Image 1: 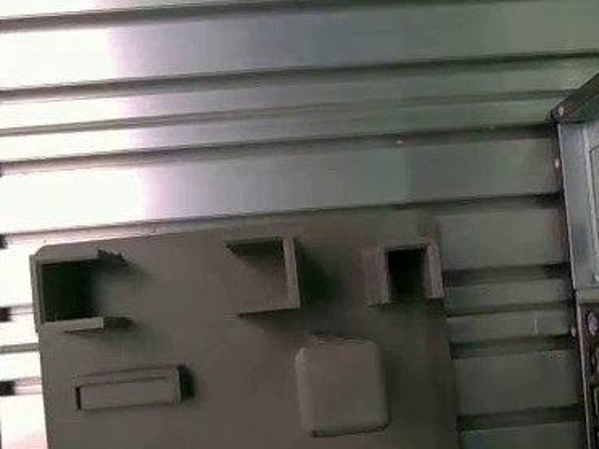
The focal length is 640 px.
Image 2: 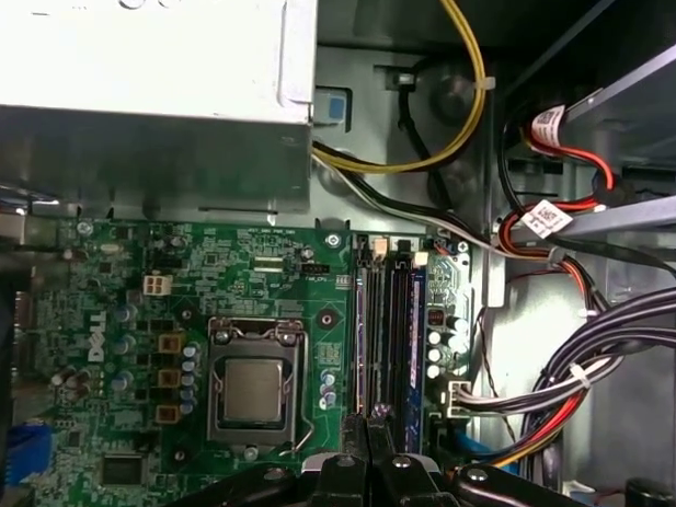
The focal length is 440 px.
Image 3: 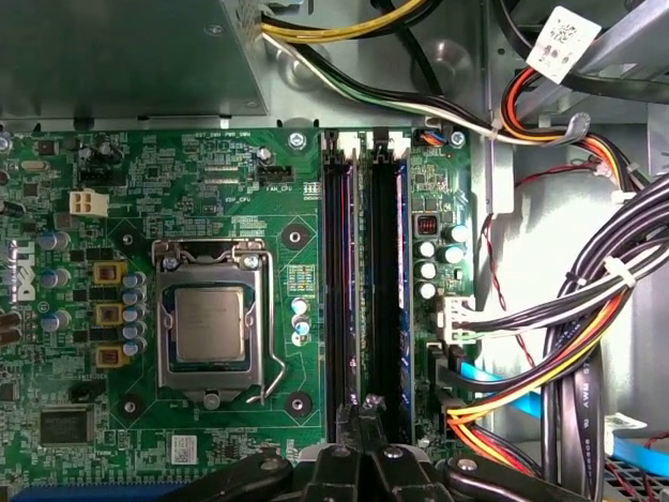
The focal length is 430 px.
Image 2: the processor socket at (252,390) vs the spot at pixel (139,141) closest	spot at pixel (139,141)
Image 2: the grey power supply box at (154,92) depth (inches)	3.8
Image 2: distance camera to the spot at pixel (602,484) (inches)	10.3
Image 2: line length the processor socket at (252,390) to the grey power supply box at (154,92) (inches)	6.6
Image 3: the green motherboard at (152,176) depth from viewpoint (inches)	7.4
